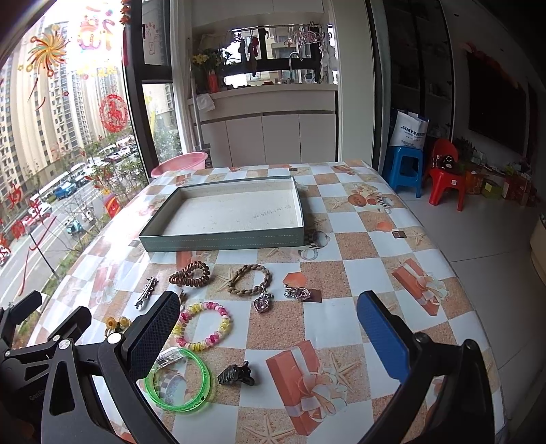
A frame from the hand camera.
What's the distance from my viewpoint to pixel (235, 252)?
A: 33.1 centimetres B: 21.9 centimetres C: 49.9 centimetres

A

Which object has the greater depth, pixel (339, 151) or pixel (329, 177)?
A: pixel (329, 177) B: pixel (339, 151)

B

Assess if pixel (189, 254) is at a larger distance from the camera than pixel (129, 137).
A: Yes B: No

B

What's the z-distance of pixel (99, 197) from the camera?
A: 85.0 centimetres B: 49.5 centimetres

A

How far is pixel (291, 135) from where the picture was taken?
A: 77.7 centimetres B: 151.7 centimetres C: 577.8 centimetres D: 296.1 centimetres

B

